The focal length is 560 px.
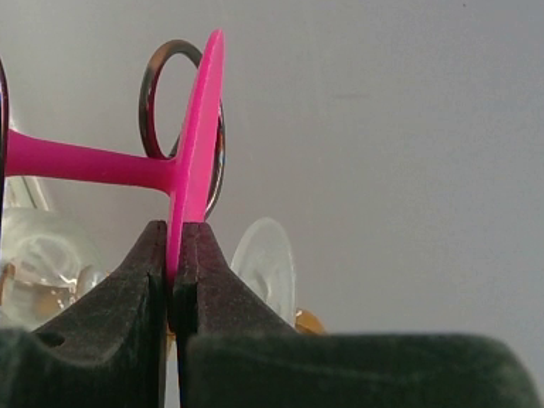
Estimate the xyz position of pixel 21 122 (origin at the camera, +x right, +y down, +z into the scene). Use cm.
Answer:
(-24.9, -8.1, 52.7)

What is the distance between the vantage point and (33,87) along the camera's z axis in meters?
0.502

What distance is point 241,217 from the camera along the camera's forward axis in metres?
0.518

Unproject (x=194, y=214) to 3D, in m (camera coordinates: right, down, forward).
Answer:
(-0.020, 0.003, 0.140)

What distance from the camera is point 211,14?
0.420 metres

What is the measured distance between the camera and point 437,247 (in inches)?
18.76

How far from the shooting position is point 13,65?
1.623 ft

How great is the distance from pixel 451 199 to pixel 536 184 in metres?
0.058

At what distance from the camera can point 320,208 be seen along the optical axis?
19.26 inches

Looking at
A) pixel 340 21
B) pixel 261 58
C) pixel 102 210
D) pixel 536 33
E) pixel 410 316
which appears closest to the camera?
pixel 536 33

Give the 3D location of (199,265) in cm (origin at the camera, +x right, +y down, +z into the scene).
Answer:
(-1.4, 1.2, 10.7)

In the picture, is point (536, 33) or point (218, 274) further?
point (536, 33)

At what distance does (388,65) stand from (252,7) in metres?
0.108

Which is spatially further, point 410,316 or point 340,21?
point 410,316

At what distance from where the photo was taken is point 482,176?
17.01 inches

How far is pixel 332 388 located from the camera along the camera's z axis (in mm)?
34

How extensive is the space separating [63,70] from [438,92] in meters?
0.320

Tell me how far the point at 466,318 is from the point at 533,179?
14.4cm

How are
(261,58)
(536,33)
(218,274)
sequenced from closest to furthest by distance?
(218,274) → (536,33) → (261,58)

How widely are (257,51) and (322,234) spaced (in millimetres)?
172

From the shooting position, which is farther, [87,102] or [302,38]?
[87,102]

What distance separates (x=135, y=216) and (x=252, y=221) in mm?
126

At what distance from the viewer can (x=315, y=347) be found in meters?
0.035
